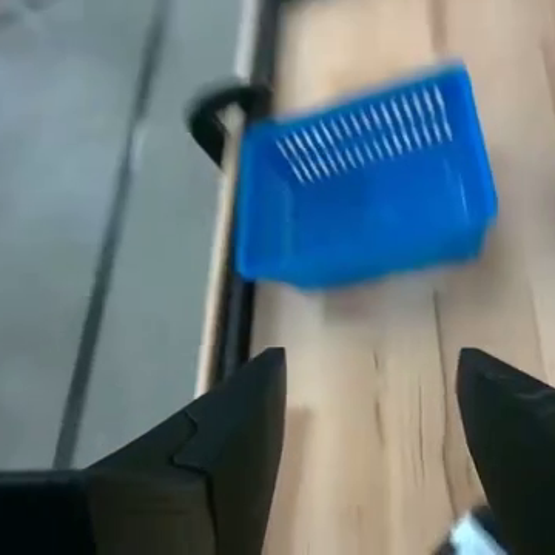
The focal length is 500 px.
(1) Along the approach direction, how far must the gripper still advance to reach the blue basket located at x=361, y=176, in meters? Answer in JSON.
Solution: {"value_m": 0.268}
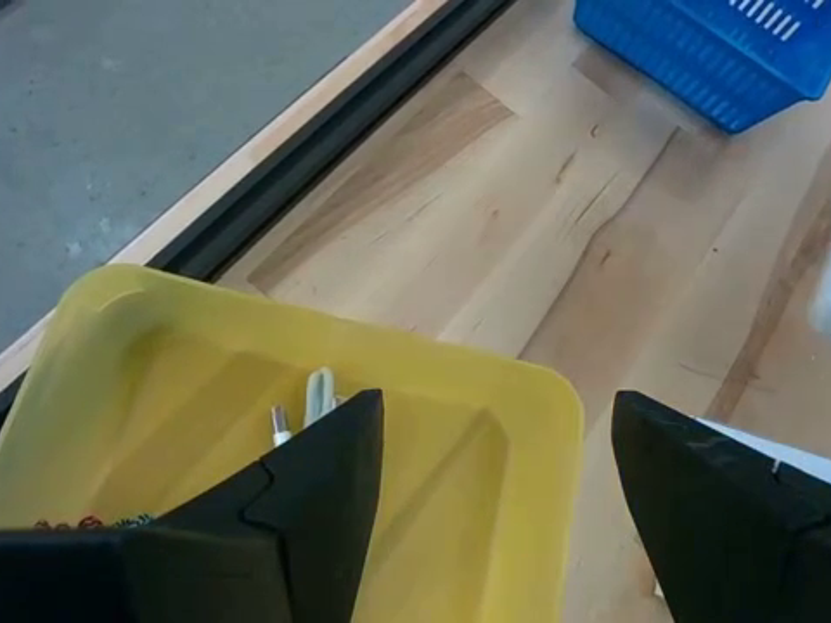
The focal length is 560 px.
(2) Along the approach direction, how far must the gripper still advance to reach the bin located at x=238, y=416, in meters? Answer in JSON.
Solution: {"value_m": 0.120}
